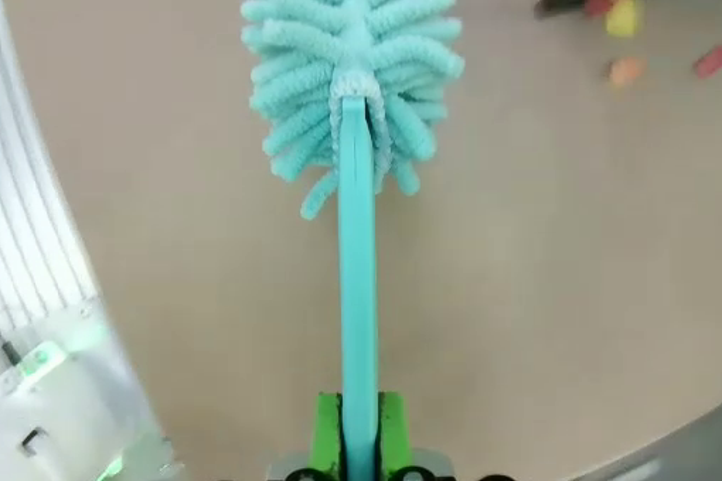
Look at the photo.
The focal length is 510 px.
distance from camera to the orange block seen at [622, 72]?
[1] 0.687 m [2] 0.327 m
2
